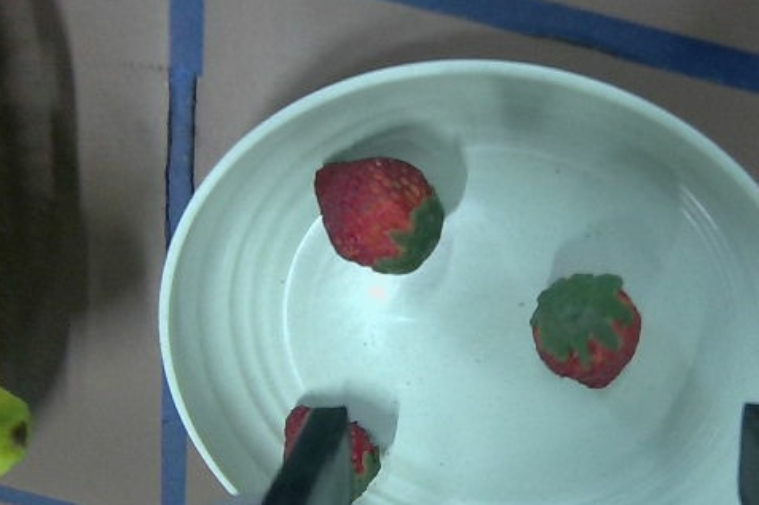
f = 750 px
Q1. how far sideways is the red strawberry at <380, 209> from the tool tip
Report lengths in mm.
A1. left: 41mm

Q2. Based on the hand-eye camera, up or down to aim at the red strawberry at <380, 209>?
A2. up

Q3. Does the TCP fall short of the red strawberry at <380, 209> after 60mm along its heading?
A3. no

